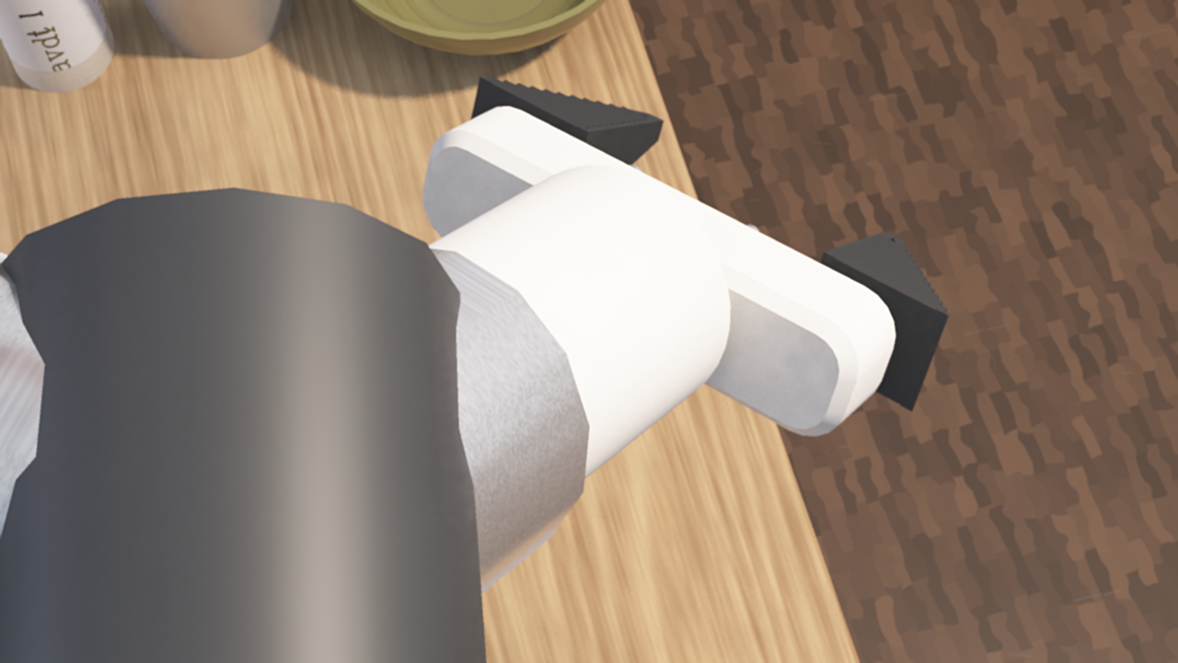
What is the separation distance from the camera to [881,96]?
5.171 ft

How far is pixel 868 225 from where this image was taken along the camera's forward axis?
1.52 meters

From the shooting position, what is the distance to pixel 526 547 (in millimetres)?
417

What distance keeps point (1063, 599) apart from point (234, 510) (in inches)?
44.13

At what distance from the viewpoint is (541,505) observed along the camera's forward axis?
409 mm

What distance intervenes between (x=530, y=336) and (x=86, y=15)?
486 mm

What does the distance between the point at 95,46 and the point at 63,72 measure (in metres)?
0.02

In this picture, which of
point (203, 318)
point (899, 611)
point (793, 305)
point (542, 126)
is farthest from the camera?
point (899, 611)

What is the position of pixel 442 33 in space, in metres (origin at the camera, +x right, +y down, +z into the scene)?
(-0.057, -0.117, 0.810)

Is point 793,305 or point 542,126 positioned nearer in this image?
point 793,305

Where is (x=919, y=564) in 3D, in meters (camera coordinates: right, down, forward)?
(0.223, 0.157, 1.396)

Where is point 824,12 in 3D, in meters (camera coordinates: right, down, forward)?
(0.183, -0.249, 1.614)

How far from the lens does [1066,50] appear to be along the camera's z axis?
159.2 centimetres

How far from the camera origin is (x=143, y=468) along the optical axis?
0.34 meters

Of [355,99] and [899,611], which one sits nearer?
[355,99]

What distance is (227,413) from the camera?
1.130ft

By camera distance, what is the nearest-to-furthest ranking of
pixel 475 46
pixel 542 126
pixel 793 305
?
pixel 793 305 < pixel 542 126 < pixel 475 46

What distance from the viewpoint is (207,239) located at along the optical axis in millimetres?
360

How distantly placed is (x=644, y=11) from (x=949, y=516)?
0.47m

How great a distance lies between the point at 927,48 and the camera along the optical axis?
62.83 inches

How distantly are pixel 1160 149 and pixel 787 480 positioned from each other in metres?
0.87

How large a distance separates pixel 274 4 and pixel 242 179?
75 millimetres

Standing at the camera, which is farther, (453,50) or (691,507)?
(453,50)
